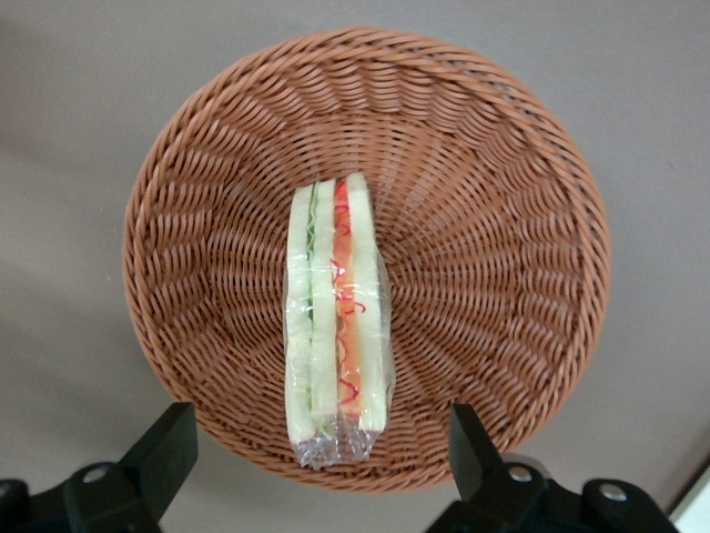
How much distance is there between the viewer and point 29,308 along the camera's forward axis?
33.8 cm

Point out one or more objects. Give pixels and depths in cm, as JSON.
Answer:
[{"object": "basket", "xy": [499, 233], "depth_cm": 28.5}]

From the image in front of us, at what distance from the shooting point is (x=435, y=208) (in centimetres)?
28.1

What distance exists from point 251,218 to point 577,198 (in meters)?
0.20

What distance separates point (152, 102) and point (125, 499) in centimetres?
26.8

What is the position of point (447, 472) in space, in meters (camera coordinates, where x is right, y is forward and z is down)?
(0.062, 0.296, 0.138)

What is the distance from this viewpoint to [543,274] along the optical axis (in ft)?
0.91

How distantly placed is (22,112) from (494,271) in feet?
1.12

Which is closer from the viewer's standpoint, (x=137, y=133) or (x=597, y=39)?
(x=597, y=39)

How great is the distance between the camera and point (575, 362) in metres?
0.26

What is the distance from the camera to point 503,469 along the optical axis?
10.6 cm

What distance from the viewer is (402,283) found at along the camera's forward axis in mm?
300

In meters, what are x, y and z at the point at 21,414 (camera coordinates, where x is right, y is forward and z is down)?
(-0.289, 0.369, 0.122)

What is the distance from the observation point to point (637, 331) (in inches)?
12.43

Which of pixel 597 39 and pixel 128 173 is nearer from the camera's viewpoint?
pixel 597 39

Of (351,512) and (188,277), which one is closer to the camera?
(188,277)

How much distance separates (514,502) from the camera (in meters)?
0.09

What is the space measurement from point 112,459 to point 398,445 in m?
0.26
